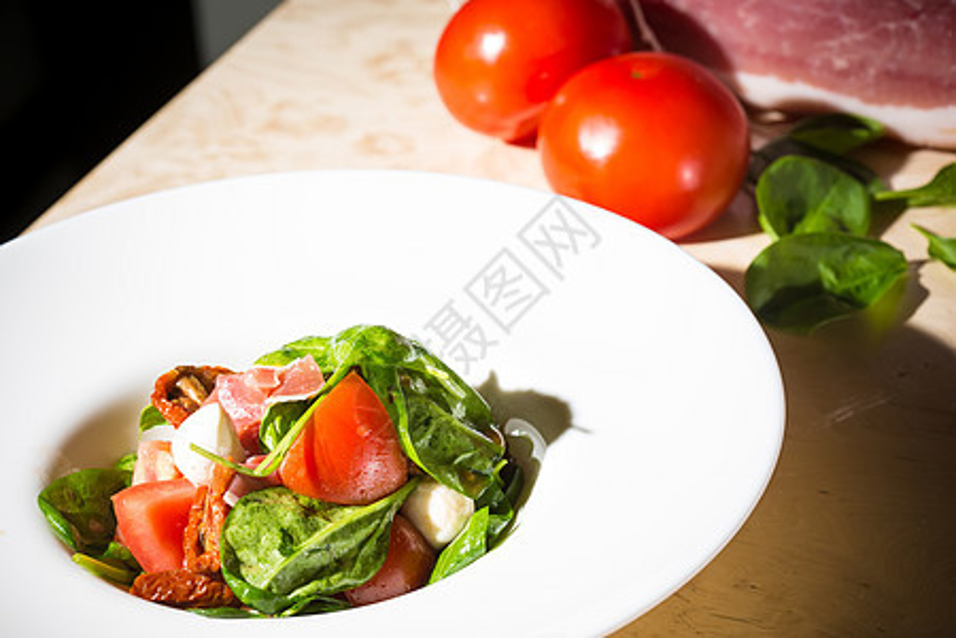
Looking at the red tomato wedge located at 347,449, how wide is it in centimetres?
About 3.3 centimeters, judging by the image.
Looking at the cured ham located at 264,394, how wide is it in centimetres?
About 2.3 centimeters, judging by the image.
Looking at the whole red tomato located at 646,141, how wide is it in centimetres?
About 7.6 centimeters, judging by the image.
